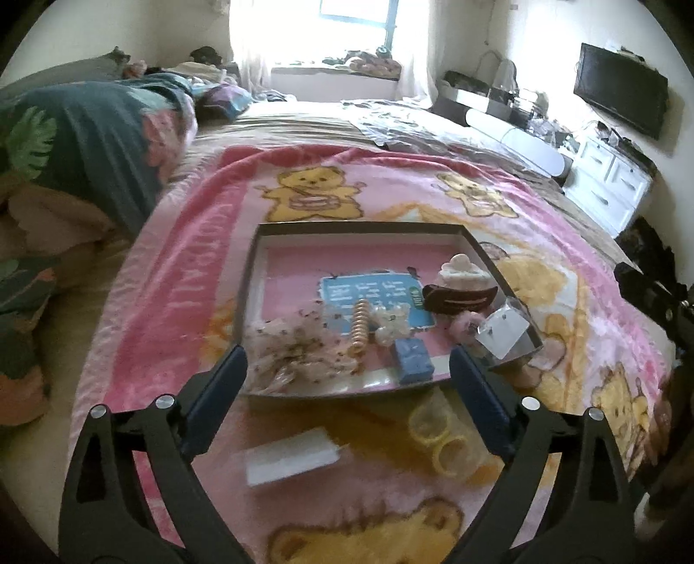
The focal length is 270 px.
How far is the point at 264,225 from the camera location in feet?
1.093

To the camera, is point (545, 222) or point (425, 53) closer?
point (545, 222)

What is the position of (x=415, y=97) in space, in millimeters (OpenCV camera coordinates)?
(710, -1842, 2243)

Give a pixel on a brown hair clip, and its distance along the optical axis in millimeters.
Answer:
[460, 297], 282 millimeters

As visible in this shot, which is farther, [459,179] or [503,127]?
[503,127]

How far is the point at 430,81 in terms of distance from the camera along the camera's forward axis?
204.8 cm

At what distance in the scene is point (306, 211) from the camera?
1.396 ft

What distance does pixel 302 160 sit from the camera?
1.863ft

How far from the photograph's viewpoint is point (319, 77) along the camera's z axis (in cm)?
209.5

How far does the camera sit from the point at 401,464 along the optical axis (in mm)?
174

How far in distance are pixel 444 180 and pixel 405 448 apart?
1.907 feet

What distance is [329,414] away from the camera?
205mm

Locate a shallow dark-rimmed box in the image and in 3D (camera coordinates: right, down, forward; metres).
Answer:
(250,278), at (-0.106, 0.002, 0.280)

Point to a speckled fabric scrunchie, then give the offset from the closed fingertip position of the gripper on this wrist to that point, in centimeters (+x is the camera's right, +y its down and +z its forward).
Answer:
[295, 352], offset (-4.3, 2.9, 8.8)

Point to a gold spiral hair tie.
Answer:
(360, 326)

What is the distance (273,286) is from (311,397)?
0.159 meters

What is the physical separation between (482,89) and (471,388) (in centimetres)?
316.7

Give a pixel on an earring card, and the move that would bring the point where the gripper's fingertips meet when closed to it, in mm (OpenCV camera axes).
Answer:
(503, 336), offset (163, 28, 107)

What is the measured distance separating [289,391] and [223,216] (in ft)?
1.038

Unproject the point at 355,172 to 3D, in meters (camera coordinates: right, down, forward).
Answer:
(0.019, -0.228, 0.556)

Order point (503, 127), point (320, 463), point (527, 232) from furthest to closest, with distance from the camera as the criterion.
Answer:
point (503, 127) > point (527, 232) > point (320, 463)

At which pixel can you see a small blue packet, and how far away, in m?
(414, 367), 0.212 m

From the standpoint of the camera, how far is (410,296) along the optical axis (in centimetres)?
30.6
